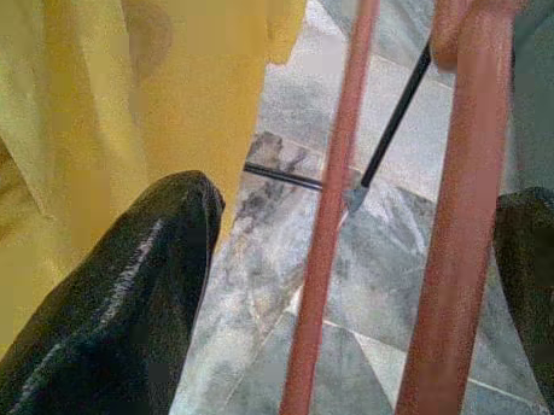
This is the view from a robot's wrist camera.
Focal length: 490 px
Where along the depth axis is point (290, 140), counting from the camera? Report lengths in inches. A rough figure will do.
roughly 37 inches
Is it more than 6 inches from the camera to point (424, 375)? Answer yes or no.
no
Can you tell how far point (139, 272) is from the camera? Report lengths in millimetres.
roughly 67 millimetres
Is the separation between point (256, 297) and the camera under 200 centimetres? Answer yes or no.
yes
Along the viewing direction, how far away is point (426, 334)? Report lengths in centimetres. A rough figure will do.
roughly 8 centimetres
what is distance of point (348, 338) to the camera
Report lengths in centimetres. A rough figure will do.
roughly 81 centimetres
